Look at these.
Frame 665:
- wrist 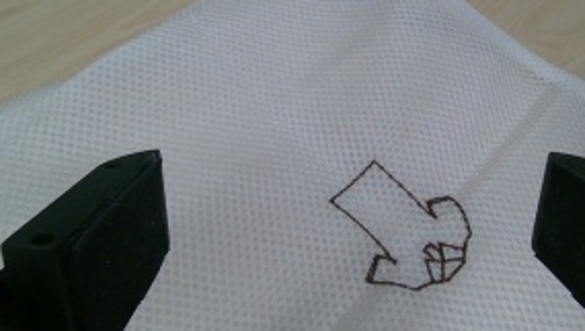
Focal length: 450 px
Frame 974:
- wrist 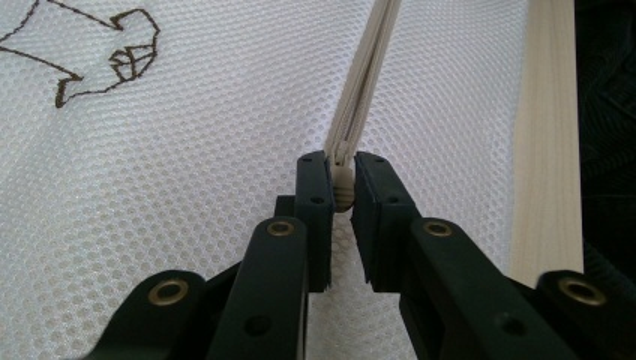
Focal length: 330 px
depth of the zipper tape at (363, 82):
15.4 cm
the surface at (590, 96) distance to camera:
20.1 cm
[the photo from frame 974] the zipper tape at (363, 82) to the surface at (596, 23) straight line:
18.5 cm
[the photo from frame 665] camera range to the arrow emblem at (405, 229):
21.1 cm
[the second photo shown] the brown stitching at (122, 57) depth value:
14.7 cm
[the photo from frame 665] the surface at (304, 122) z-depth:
24.5 cm
